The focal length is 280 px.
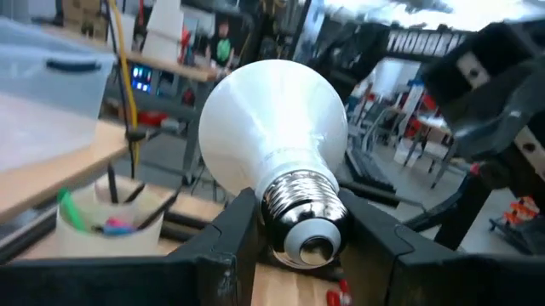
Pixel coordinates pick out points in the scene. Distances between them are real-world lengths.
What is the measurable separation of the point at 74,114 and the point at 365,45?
67.5 cm

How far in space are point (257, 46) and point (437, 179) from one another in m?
4.913

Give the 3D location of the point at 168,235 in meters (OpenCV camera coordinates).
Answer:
(-0.214, 0.159, 0.550)

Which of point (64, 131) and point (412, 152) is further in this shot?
point (412, 152)

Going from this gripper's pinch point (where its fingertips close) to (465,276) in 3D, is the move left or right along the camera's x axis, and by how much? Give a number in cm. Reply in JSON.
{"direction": "right", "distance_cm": 2.0}

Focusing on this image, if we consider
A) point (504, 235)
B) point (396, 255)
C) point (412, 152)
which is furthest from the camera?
point (412, 152)

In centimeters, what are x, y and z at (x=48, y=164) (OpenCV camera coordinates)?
(-52.4, 2.1, 63.3)

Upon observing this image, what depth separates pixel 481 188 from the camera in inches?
19.53

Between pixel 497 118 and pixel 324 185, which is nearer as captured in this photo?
pixel 324 185

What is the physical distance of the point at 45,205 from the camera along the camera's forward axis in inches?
21.95

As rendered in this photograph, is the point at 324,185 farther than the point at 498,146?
No

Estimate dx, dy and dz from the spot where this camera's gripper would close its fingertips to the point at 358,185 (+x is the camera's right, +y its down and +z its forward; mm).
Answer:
(292, 91, 892)

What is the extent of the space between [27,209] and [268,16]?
0.828 metres

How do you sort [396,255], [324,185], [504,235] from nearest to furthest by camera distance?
[396,255] < [324,185] < [504,235]

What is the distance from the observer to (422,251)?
60 mm

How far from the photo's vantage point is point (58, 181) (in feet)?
1.934

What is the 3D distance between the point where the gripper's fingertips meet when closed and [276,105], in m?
0.062

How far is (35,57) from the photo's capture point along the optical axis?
50.3 centimetres

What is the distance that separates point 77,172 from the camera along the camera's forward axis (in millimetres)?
642

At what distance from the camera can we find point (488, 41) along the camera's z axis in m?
0.190

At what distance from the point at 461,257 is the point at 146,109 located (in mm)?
2366

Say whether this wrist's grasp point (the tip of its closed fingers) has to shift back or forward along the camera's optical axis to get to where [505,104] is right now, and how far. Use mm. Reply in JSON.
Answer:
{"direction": "forward", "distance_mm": 68}

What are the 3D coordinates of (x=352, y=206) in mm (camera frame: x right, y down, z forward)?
(25, 16, 88)

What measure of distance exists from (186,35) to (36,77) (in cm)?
173.1

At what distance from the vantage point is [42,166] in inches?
24.50

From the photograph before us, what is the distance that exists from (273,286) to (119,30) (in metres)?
0.788

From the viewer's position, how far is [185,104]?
7.272 ft
